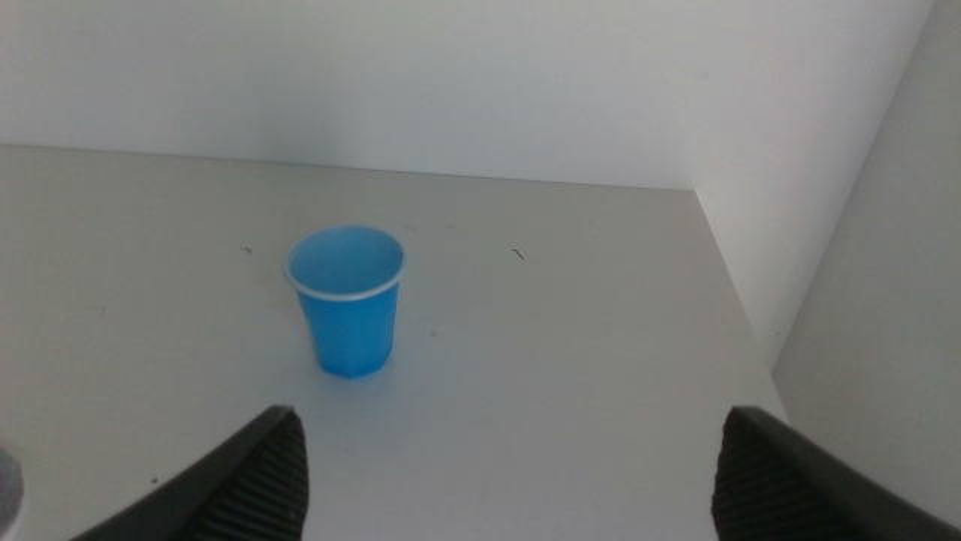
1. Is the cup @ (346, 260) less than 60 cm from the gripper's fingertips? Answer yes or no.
Yes.
